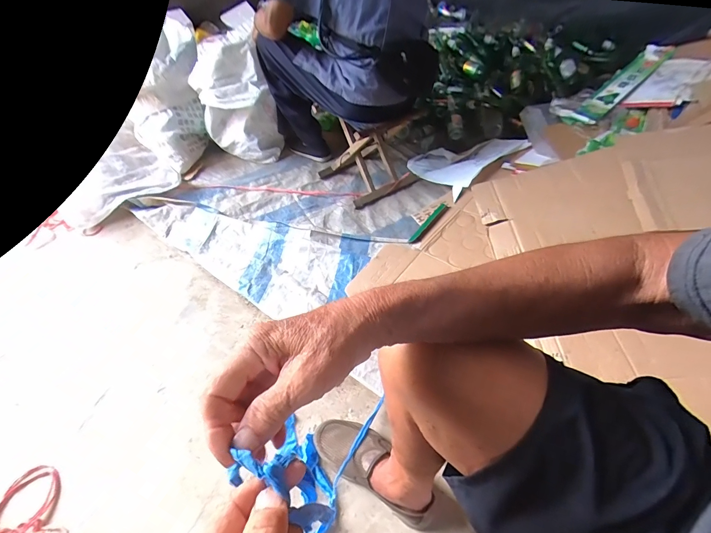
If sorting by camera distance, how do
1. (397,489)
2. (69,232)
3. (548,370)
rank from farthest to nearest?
1. (69,232)
2. (397,489)
3. (548,370)

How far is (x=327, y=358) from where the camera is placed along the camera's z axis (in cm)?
23.3

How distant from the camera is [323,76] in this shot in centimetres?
118.9

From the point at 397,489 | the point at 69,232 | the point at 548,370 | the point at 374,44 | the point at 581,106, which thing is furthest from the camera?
the point at 69,232

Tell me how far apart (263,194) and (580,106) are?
1.264 meters

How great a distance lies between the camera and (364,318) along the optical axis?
0.828 ft

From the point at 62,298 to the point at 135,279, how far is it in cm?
24.0

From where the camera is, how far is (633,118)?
45.84 inches

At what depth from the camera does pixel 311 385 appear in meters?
0.224

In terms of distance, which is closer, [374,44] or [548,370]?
[548,370]

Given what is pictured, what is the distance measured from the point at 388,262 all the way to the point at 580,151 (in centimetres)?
74.4

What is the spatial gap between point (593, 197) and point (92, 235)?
1.820 metres

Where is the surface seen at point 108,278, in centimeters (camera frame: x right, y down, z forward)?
(-87.3, 4.1, 118.4)

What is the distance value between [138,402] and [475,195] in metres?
1.165

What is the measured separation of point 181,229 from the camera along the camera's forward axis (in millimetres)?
1294

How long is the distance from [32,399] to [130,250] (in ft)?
1.859

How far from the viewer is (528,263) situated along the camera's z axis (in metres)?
0.280

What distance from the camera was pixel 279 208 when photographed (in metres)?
1.375

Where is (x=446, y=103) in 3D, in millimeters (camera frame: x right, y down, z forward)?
(513, -921, 1898)

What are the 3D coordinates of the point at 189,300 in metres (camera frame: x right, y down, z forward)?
(-0.523, 0.108, 1.056)

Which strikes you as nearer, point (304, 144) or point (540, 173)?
point (540, 173)

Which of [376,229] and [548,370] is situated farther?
[376,229]

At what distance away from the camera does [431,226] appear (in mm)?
1111
